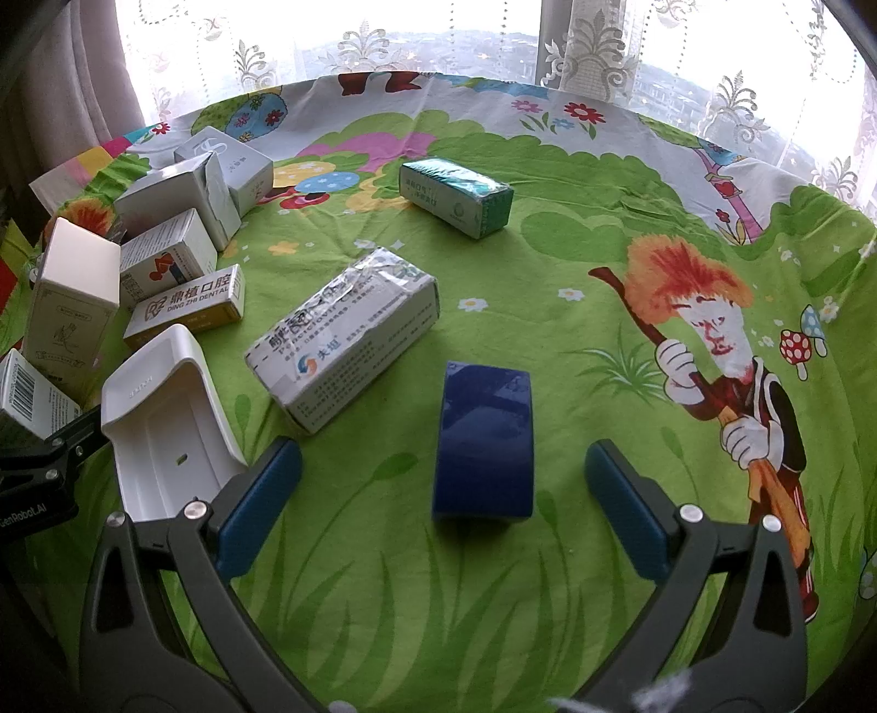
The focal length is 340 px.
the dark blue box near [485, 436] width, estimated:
28 mm
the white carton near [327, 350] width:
40 mm
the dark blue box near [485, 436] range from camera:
94 mm
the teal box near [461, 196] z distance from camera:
173 mm
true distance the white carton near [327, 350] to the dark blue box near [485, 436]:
59 mm
